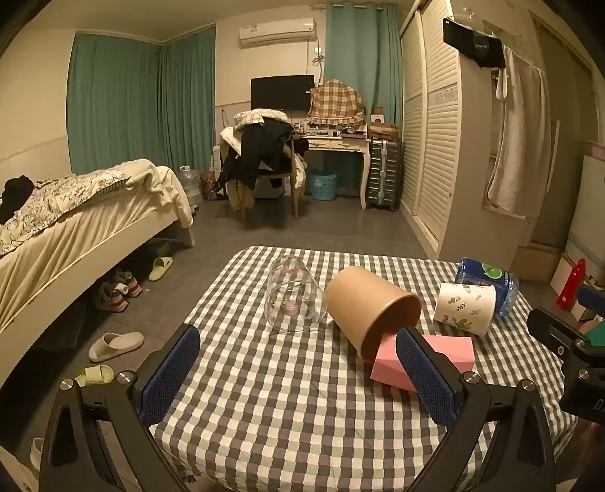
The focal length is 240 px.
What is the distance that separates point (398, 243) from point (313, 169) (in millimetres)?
1430

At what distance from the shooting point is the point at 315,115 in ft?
7.534

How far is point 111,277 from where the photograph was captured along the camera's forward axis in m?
1.003

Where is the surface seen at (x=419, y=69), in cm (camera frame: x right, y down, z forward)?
(102.1, -155.4, 148.1)

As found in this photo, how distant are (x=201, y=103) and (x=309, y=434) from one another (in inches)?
138.90

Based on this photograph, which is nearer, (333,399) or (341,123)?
(333,399)

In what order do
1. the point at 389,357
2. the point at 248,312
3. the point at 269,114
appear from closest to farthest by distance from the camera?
the point at 389,357 → the point at 248,312 → the point at 269,114

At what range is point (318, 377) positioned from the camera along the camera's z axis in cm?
22.3

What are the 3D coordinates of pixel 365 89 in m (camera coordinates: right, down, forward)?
(0.707, -1.750, 2.190)

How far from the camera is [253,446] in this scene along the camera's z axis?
14.9cm

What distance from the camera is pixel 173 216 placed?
1375mm

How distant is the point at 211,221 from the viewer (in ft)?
6.887

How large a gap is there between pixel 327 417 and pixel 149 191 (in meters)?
1.379

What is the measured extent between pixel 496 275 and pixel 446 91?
1537mm

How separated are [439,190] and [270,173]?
127.7 centimetres

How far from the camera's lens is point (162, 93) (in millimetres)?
2554

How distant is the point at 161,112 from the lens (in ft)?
8.830

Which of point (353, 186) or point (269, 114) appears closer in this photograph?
point (269, 114)

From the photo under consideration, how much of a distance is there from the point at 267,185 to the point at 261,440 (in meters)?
2.432

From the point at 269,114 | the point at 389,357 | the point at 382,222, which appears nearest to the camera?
the point at 389,357

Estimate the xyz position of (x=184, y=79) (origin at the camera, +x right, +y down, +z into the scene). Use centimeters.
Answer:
(-164.1, -238.5, 248.8)

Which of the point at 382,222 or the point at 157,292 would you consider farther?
the point at 382,222

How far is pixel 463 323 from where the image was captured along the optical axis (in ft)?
0.823
